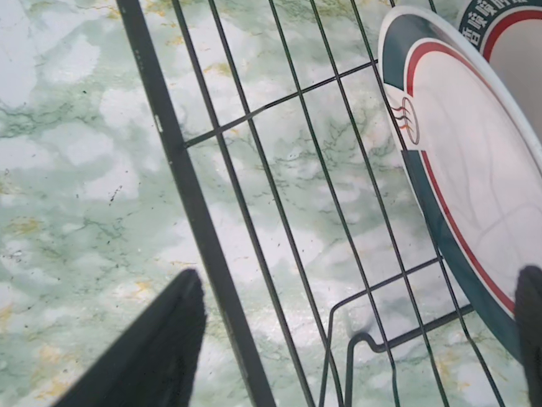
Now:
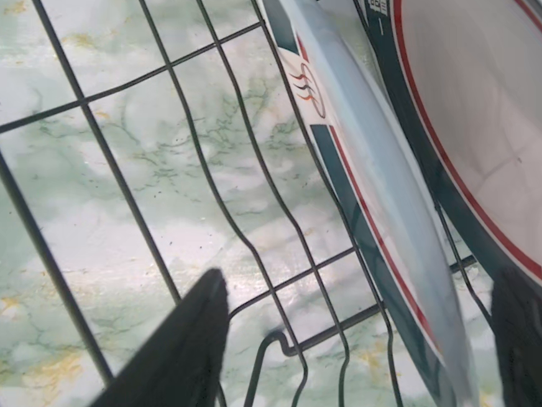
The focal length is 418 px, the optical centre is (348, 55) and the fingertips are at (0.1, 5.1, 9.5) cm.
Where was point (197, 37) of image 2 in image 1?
[314, 72]
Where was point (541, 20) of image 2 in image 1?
out of view
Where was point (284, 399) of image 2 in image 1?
[366, 398]
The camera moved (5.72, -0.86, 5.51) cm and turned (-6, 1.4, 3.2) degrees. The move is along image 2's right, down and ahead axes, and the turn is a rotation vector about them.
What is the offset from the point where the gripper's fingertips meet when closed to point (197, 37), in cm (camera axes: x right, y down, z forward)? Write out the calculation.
Match in image 1: (314, 72)
Lens distortion: small
Corrected for the turn = (314, 72) rotated by (6, -1.4, -3.2) degrees = (303, 30)
Parallax in x = 303 - 197 = 106 px
Pixels from centre = 303 - 348 = -45 px
Depth = (focal length × move right - pixels from centre × move ahead) / parallax = (418 × 5.72 - (-45) × 5.51) / 106 = (2390.96 - (-247.95)) / 106 = 2638.91 / 106 = 24.9 cm
Right of the camera = (x - centre x) × depth / focal length = (197 - 348) × 24.9 / 418 = -9.0 cm
Down from the camera = (y - centre y) × depth / focal length = (37 - 55) × 24.9 / 418 = -1.1 cm
Offset = (right, down, depth) - fingertips = (-9.0, -1.1, 24.9) - (0.1, 5.1, 9.5) = (-9.1, -6.2, 15.4) cm
Would the fingertips close on that exact spot? no
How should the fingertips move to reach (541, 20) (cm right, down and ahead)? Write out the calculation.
Match in image 1: out of view, so can't triangulate
Depth by eye ≈ 10.4 cm
Right of the camera = (x - centre x) × depth / focal length = (541 - 348) × 10.4 / 418 = 4.8 cm
Down from the camera = (y - centre y) × depth / focal length = (20 - 55) × 10.4 / 418 = -0.9 cm
Offset = (right, down, depth) - fingertips = (4.8, -0.9, 10.4) - (0.1, 5.1, 9.5) = (4.7, -6.0, 0.9) cm
Would the fingertips close on that exact spot? no
